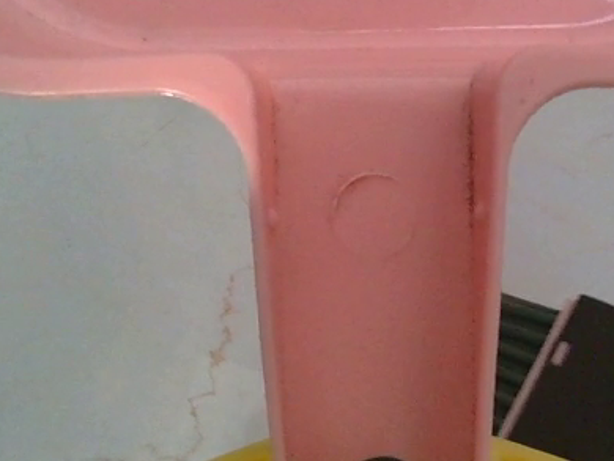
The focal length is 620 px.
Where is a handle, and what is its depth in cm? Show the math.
Location: (381, 170)
Endpoints: (265, 347), (493, 347)
Span in pixels = 493 - 265 = 228 px
Real span ≈ 2.5 cm
Distance from the camera = focal length × real span / span in pixels = 620 × 2.5 / 228 = 6.8 cm
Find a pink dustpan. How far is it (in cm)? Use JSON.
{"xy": [373, 19], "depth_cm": 9.4}
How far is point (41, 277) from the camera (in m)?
0.283
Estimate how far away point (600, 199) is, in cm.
32.8
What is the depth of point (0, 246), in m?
0.289
